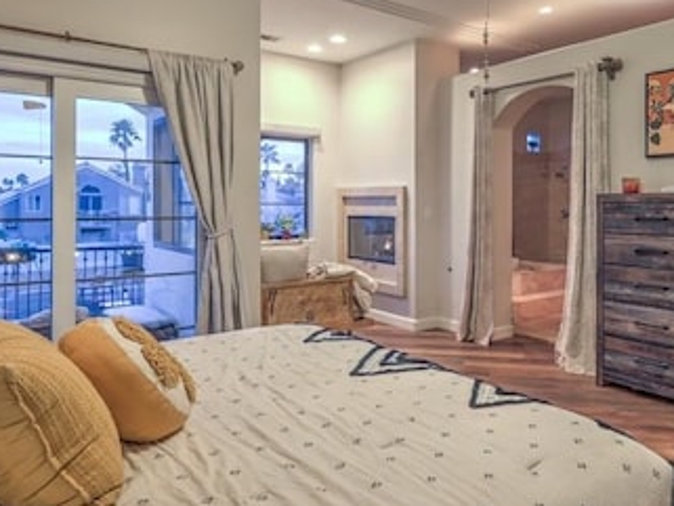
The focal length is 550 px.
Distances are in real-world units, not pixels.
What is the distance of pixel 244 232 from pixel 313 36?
262 cm

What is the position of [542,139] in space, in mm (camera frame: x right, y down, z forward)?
(3769, -2078, 9563)

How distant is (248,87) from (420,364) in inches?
89.9

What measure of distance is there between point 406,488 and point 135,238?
104 inches

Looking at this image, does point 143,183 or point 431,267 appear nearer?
point 143,183

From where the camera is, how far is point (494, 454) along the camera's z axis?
4.52 feet

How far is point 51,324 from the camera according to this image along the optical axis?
3164mm

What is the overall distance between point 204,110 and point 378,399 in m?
2.28

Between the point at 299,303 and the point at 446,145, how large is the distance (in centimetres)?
232

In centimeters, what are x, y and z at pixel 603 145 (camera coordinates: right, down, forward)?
(209, -84, 406)

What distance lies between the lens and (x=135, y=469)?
1.45 m

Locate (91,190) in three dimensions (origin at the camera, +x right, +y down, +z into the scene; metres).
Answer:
(-1.37, -0.37, 3.26)

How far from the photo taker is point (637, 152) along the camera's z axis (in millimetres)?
3903

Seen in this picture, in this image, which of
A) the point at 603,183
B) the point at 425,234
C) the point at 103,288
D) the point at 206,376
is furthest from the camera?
the point at 425,234

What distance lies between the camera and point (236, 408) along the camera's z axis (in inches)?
71.1

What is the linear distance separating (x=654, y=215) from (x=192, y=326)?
307 cm

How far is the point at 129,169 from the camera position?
3.37 metres

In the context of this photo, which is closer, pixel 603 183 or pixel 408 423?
pixel 408 423

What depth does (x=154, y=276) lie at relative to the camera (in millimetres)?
3548

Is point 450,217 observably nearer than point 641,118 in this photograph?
No

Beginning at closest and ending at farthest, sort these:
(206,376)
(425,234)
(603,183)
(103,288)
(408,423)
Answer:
(408,423), (206,376), (103,288), (603,183), (425,234)

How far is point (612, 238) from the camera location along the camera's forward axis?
3.76m

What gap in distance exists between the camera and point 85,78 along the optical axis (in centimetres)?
311
